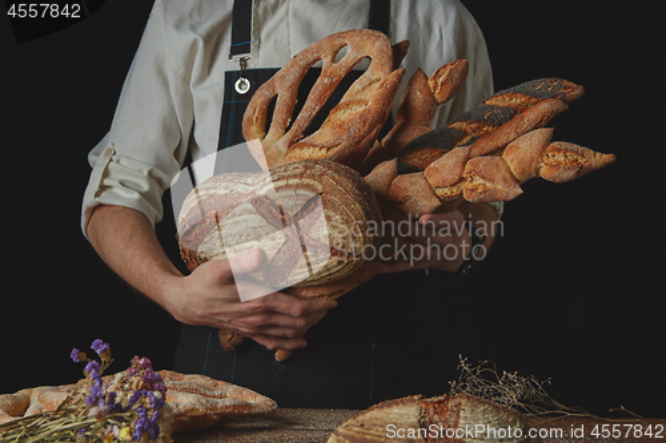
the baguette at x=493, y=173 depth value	851 mm.
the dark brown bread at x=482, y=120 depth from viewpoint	949 mm.
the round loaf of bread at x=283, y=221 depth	882 mm.
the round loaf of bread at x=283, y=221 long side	240 mm.
